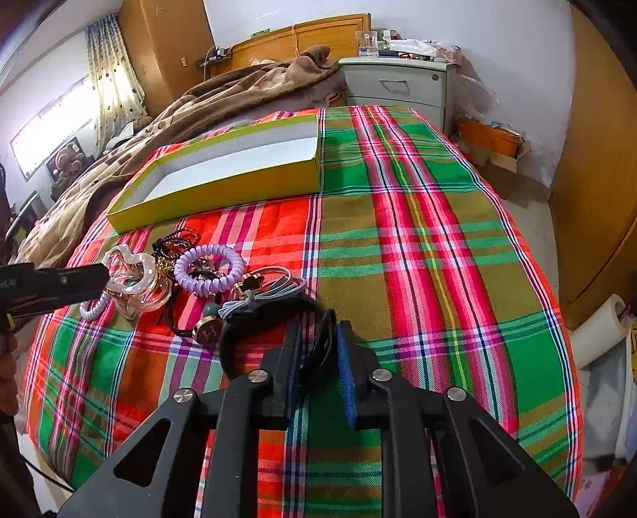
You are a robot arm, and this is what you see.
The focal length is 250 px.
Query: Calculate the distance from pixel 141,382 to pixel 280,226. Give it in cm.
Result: 15.9cm.
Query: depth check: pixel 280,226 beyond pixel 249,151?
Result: No.
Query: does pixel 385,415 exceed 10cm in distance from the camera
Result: No.
